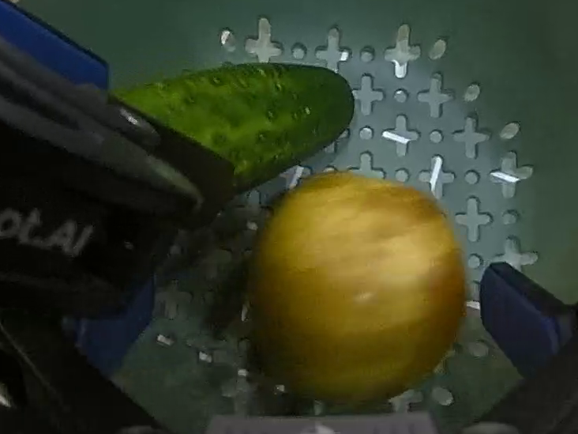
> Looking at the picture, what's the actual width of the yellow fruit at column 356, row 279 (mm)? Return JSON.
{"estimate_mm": 53}
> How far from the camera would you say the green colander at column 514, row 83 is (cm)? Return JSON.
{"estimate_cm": 20.2}
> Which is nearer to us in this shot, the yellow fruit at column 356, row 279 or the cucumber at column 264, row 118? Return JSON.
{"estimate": "yellow fruit"}
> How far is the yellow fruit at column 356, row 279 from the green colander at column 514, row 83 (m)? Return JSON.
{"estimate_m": 0.104}
